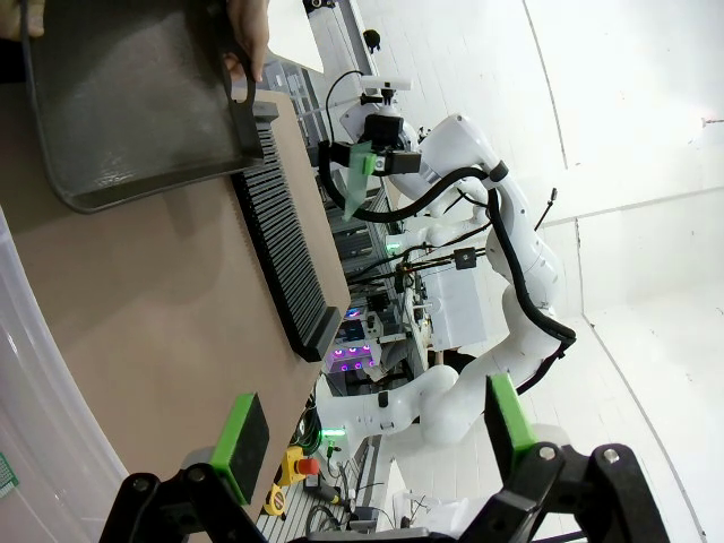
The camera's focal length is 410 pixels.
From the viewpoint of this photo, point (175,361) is 0.43m away.
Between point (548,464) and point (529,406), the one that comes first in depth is point (548,464).
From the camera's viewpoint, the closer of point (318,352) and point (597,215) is point (318,352).
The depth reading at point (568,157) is 3.92m.
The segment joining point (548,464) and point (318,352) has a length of 0.67m.
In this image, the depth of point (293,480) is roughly 0.78m.
